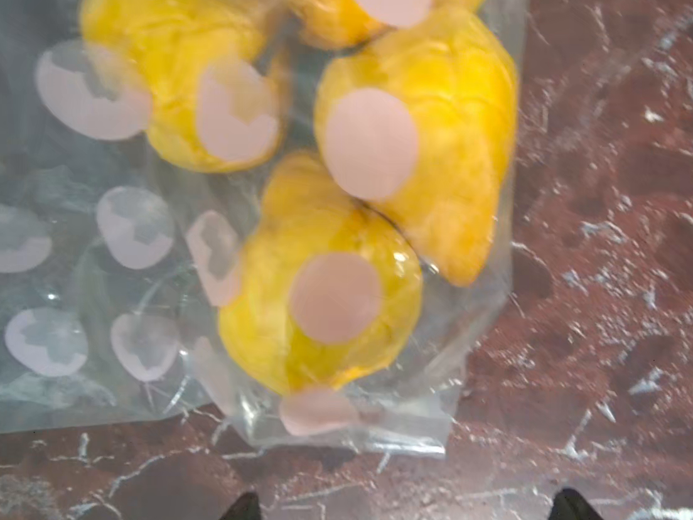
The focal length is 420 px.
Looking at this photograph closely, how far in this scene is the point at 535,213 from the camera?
0.177 metres

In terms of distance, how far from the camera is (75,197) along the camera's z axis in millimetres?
142

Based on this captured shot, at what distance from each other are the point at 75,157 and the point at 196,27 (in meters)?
0.053

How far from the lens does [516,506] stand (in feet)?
0.570

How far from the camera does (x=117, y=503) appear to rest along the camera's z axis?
0.630ft

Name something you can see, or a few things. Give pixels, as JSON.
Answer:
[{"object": "clear zip-top bag", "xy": [1, 285]}]

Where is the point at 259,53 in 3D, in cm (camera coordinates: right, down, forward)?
(-2.2, -5.1, 11.6)

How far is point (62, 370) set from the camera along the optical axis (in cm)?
16.6

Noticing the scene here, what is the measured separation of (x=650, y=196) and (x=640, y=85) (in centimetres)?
4.8

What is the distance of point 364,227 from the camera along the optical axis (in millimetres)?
121

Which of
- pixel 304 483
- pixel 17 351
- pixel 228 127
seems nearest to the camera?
pixel 228 127

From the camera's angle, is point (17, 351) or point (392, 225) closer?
point (392, 225)

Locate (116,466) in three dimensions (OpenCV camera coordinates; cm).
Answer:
(-9.4, 8.2, 19.3)

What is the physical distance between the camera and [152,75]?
125 mm

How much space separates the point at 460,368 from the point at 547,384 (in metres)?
0.039

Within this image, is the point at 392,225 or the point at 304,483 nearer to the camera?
the point at 392,225

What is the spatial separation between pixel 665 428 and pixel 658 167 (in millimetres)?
110

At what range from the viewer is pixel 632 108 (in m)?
0.174
